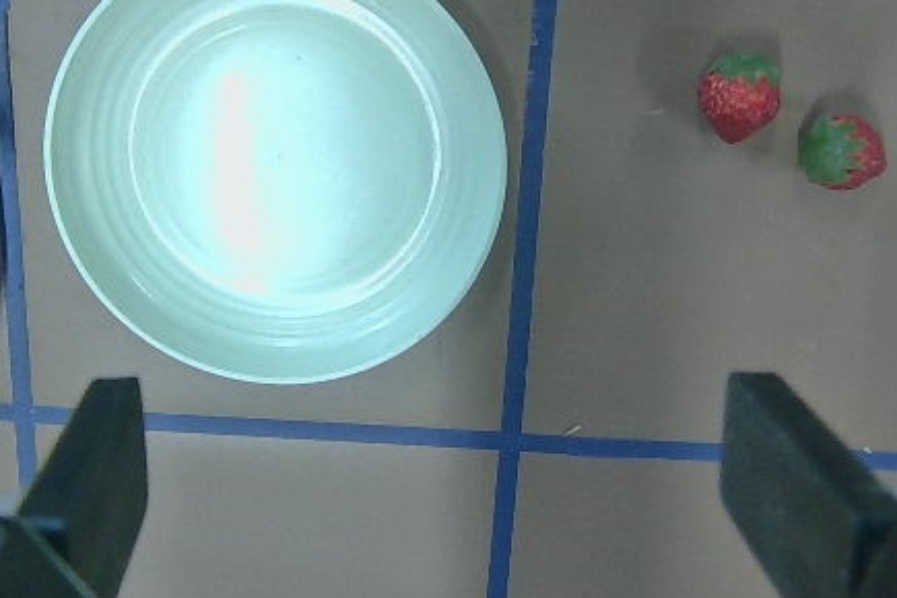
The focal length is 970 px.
Q: How far is the strawberry located at column 743, row 83 from the end effector fingertips in inches? Format: JSON
A: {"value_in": 10.9}
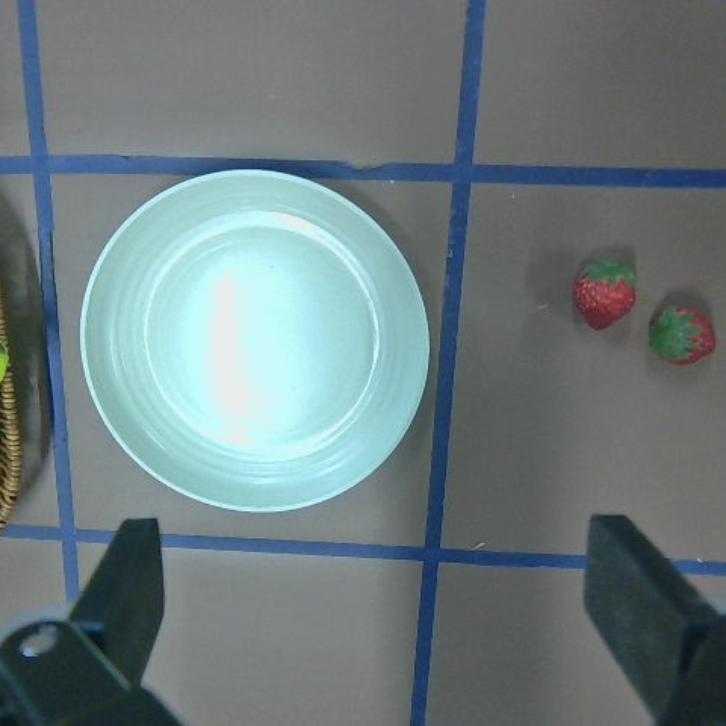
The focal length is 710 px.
Q: How far is the strawberry located at column 604, row 291 from the end effector fingertips in inches? Format: JSON
A: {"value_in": 10.6}
